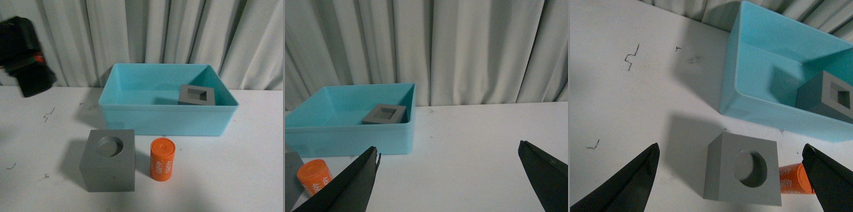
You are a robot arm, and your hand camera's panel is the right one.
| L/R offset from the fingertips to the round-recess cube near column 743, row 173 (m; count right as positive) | 0.04 |
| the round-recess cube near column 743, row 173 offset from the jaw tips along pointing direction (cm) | 9 |
